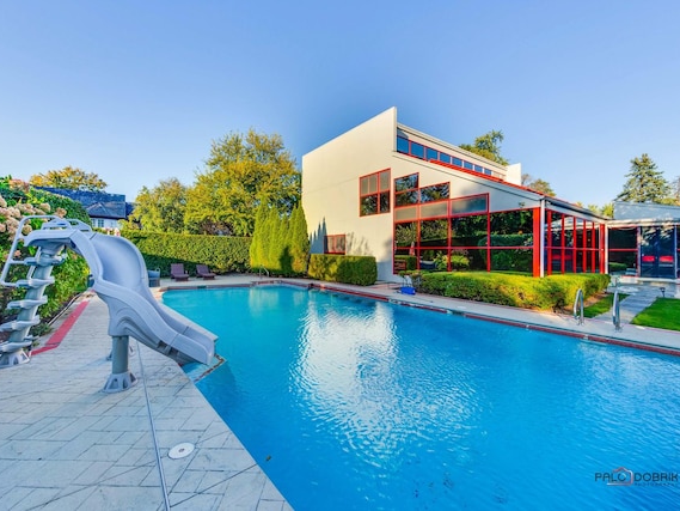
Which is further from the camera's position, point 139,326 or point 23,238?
point 23,238

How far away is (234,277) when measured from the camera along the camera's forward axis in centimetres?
1945

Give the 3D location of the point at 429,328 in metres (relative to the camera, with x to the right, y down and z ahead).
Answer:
(2.47, 2.02, 8.43)

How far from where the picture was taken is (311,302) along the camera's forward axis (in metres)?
12.4

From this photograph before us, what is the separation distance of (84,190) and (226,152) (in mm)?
28635

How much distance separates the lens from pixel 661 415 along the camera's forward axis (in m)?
4.24

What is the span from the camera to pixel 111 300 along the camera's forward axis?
371 centimetres

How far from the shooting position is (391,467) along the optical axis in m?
3.15

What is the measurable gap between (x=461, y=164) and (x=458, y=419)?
21.1m

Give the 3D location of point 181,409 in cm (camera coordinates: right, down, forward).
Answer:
(-196, 189, 357)

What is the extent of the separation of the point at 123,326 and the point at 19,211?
150 inches

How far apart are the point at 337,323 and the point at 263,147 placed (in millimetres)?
20787

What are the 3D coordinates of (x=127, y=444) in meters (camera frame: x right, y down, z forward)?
(-2.10, 1.86, 2.85)

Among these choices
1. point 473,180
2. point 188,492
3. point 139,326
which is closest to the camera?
point 188,492

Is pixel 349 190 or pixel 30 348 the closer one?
pixel 30 348

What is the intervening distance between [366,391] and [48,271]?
5.63 meters

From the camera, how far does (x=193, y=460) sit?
2641mm

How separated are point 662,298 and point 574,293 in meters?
5.36

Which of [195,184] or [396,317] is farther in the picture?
[195,184]

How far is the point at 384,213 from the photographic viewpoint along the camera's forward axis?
16.2 m

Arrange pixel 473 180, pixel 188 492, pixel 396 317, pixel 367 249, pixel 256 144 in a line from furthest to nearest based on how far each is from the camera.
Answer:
pixel 256 144 > pixel 367 249 > pixel 473 180 > pixel 396 317 > pixel 188 492

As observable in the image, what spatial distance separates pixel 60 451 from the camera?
271 centimetres

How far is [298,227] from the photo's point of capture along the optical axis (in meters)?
18.1
